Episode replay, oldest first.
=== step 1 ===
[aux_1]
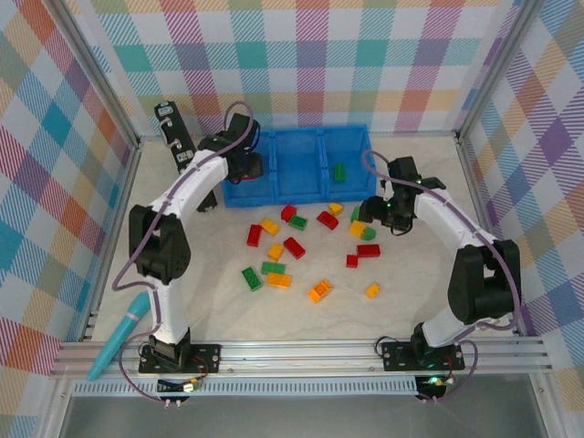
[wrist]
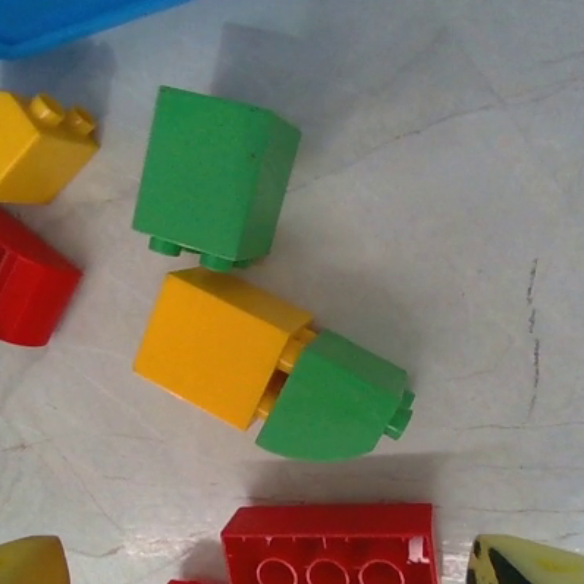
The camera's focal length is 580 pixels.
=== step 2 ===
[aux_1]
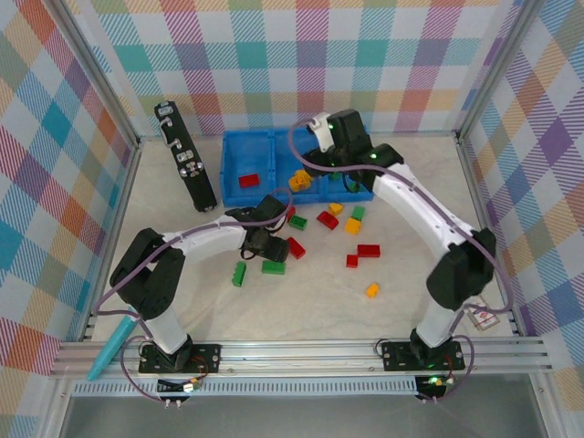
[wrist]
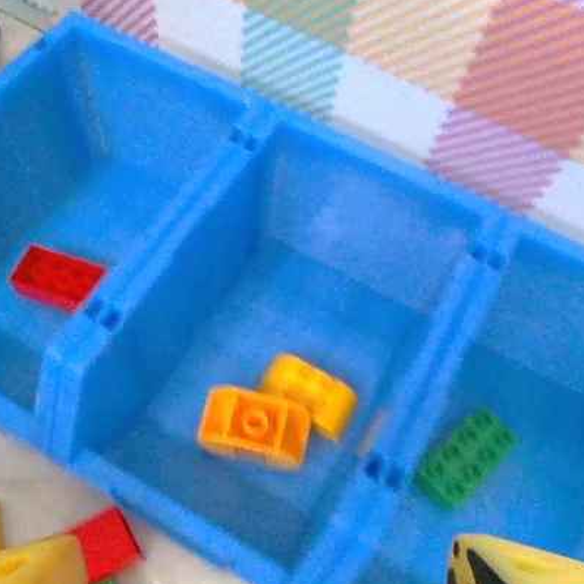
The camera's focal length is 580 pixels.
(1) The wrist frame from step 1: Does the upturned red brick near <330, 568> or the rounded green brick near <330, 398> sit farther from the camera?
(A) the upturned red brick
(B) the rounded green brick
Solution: (A) the upturned red brick
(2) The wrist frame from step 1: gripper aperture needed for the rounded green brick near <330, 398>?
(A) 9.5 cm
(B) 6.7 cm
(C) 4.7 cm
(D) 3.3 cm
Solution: (D) 3.3 cm
